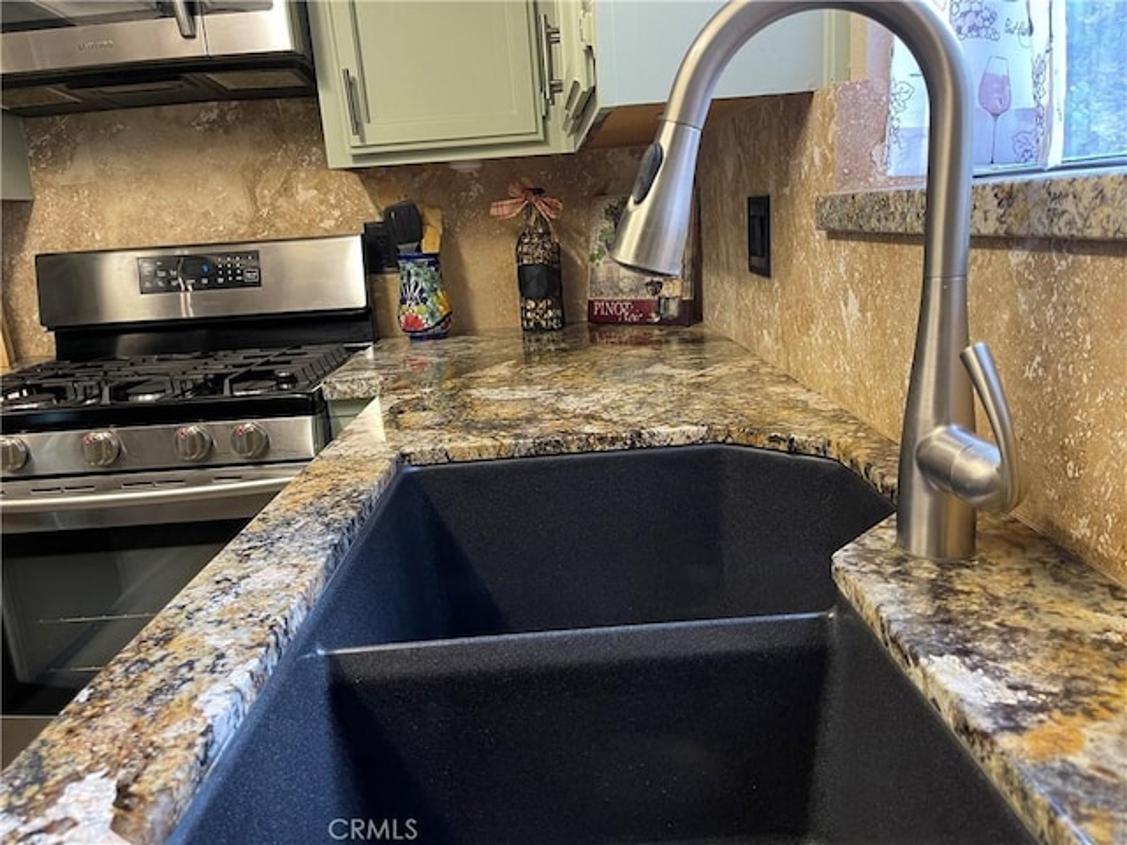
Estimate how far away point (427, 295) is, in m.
2.107
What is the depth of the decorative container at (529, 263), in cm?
213.5
